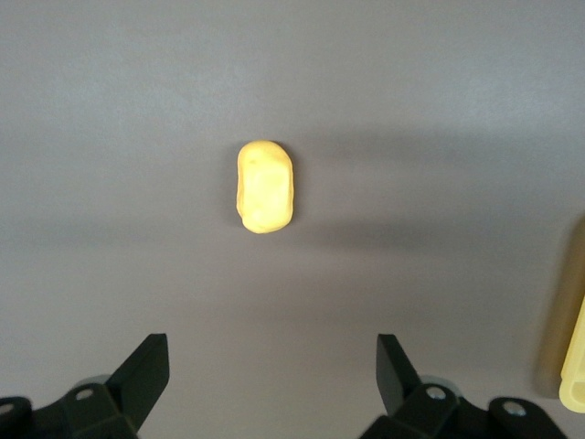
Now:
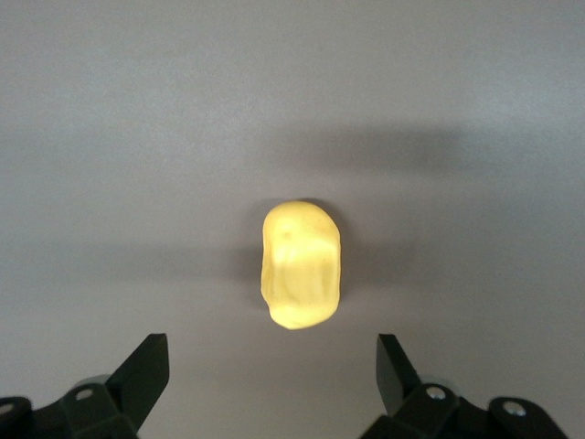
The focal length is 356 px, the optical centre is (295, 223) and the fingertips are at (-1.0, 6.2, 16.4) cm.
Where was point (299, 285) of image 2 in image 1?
[262, 197]
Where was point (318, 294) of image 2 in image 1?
[276, 203]
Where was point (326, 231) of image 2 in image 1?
[281, 159]
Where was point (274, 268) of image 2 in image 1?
[245, 184]
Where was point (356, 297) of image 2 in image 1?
[307, 216]
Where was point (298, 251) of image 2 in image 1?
[261, 172]
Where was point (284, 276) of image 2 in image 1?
[251, 190]
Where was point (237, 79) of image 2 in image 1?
[218, 51]
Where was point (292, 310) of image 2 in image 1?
[257, 216]
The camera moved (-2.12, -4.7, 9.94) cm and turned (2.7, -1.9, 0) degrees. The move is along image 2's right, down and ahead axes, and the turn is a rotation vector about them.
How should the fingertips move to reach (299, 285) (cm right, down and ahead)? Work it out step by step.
Match in image 1: (262, 197)
Lens distortion: small
Without the rotation = (262, 197) rotated by (-2.7, 1.9, 0) degrees = (274, 214)
Shift in y = 214 - 285 = -71 px
Pixels from centre = 214 - 223 = -9 px
Depth = (focal length · move down - pixels from centre · move ahead) / shift = (356 · (-4.7) - (-9) · 9.94) / (-71) = (-1673.2 - (-89.46)) / (-71) = -1583.74 / (-71) = 22.3 cm
Right of the camera = (x - centre x) · depth / focal length = (299 - 295) · 22.3 / 356 = 0.3 cm
Down from the camera = (y - centre y) · depth / focal length = (285 - 223) · 22.3 / 356 = 3.9 cm
From the fingertips = (right, down, depth) - fingertips = (0.3, 3.9, 22.3) - (-1.0, 6.2, 16.4) = (1.3, -2.3, 5.9) cm
Would the fingertips close on that exact spot? no
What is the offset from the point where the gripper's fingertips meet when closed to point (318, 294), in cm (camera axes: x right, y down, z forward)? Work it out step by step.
Match in image 1: (276, 203)
Lens distortion: small
Without the rotation = (276, 203) rotated by (-2.7, 1.9, 0) degrees = (288, 220)
Shift in y = 220 - 294 = -74 px
Pixels from centre = 220 - 223 = -3 px
Depth = (focal length · move down - pixels from centre · move ahead) / shift = (356 · (-4.7) - (-3) · 9.94) / (-74) = (-1673.2 - (-29.82)) / (-74) = -1643.38 / (-74) = 22.2 cm
Right of the camera = (x - centre x) · depth / focal length = (318 - 295) · 22.2 / 356 = 1.4 cm
Down from the camera = (y - centre y) · depth / focal length = (294 - 223) · 22.2 / 356 = 4.4 cm
From the fingertips = (right, down, depth) - fingertips = (1.4, 4.4, 22.2) - (-1.0, 6.2, 16.4) = (2.4, -1.8, 5.8) cm
Would the fingertips close on that exact spot? no
